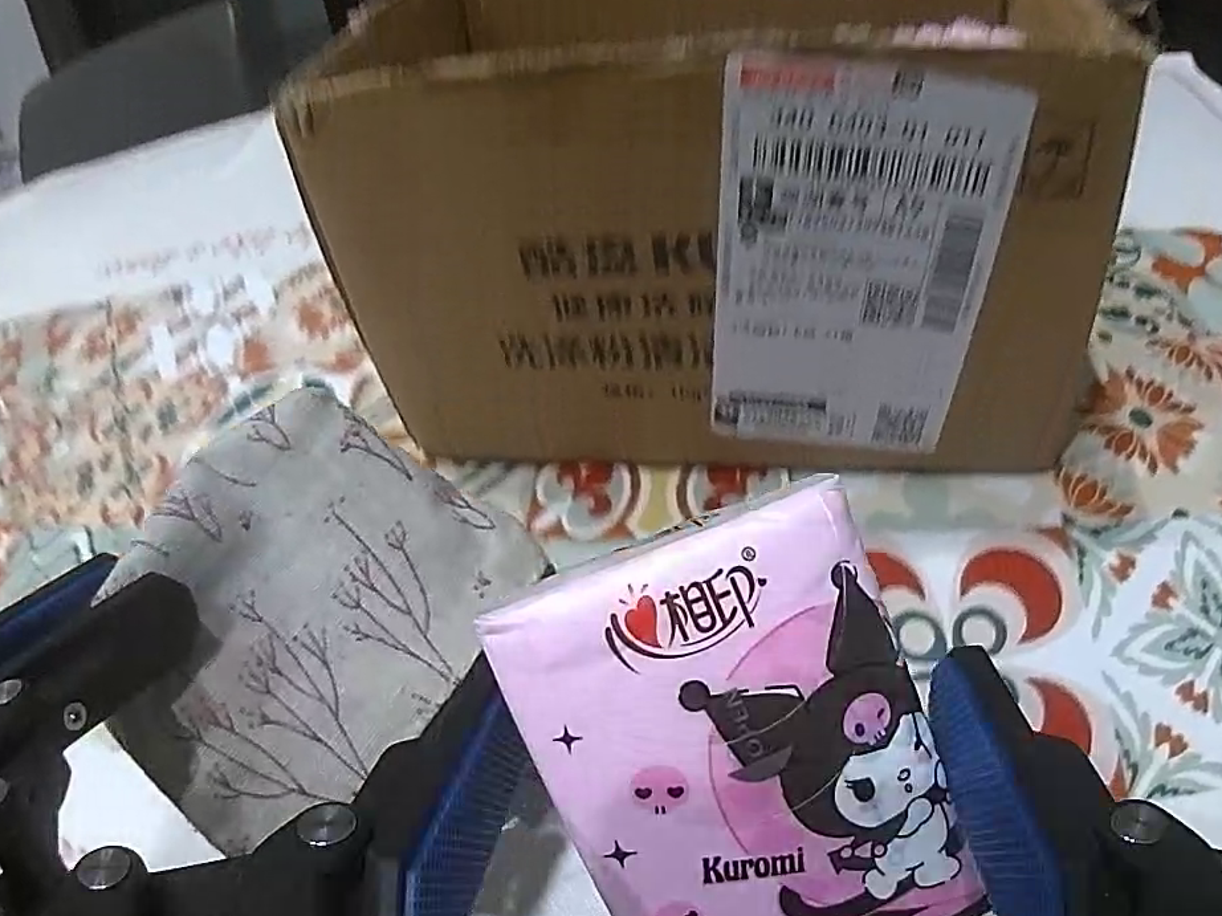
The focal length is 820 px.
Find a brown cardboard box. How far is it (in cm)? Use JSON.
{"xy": [506, 135], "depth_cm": 18.9}
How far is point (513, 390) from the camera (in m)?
0.258
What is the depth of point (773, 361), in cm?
23.9
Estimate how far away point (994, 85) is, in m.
0.169
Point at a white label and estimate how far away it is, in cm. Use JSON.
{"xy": [867, 183], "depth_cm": 19.3}
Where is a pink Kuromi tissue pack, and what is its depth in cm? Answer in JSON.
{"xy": [713, 692], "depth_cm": 9.2}
